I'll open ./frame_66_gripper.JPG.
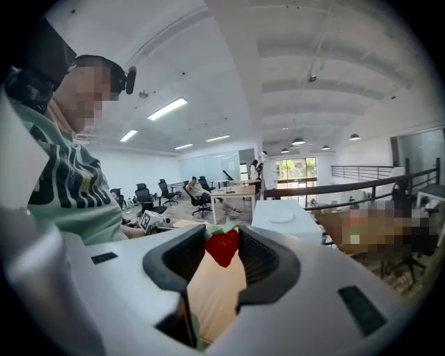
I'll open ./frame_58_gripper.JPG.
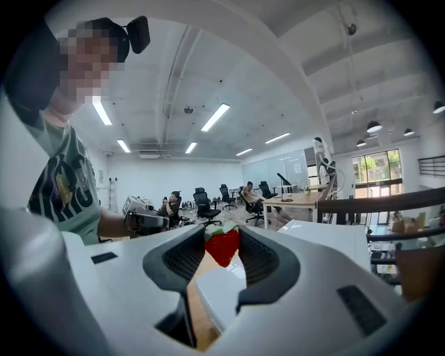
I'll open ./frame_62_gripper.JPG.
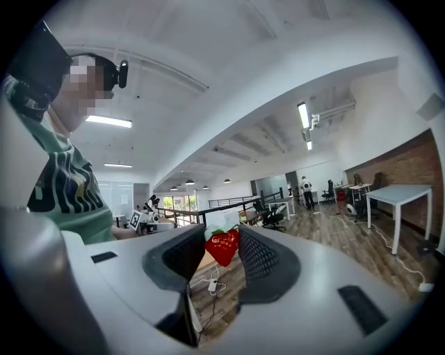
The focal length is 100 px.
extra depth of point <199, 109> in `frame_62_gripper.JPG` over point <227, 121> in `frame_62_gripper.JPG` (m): 0.61
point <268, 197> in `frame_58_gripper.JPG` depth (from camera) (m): 4.27
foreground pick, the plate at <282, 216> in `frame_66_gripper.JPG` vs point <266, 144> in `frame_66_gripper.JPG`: plate at <282, 216> in `frame_66_gripper.JPG`
